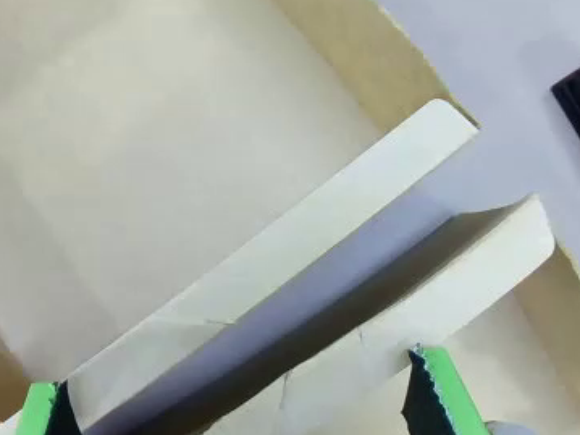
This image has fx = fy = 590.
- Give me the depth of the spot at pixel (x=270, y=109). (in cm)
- about 24.3 cm
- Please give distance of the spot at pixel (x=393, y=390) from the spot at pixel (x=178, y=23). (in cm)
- about 18.3 cm
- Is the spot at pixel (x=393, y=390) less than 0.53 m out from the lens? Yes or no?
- yes
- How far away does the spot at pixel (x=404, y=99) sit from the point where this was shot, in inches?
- about 7.7 in
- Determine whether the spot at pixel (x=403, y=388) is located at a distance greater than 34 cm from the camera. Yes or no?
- no
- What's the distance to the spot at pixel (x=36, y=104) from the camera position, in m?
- about 0.241 m
